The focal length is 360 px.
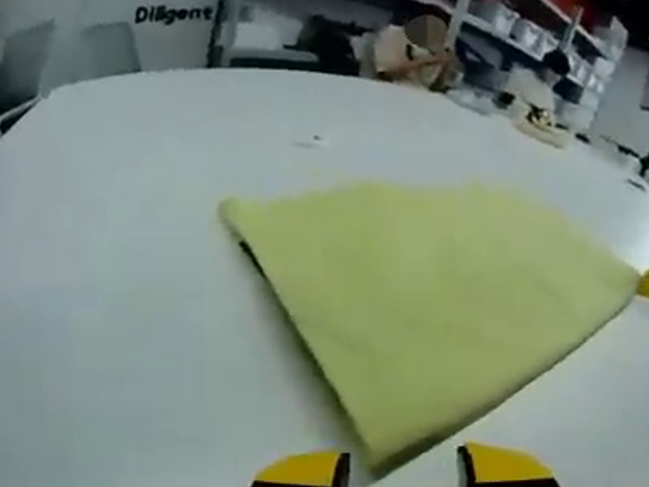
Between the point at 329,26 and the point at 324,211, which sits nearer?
the point at 324,211

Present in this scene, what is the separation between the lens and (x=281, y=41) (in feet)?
6.713

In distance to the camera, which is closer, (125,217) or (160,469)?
(160,469)

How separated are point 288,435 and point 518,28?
3.438 m

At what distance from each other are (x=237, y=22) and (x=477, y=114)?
1389 millimetres

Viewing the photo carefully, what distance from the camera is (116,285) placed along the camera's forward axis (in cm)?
19.3

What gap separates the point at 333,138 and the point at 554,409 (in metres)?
0.402

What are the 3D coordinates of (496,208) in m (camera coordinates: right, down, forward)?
(0.185, -0.042, 0.362)

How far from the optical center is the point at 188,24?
6.520ft

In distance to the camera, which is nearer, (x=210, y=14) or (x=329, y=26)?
(x=210, y=14)

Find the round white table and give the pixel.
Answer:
(74,309)

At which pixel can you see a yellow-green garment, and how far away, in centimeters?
[423,290], 22.3 centimeters

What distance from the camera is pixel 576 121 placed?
3.675 meters

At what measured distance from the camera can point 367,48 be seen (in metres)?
1.889

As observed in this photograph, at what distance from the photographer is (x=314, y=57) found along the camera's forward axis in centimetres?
194.9

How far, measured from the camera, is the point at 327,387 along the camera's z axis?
16.1 centimetres

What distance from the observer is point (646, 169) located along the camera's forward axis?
149.7 cm

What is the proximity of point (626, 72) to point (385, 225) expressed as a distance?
18.519 feet

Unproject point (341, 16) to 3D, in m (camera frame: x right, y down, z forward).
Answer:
(0.029, -1.770, 2.420)
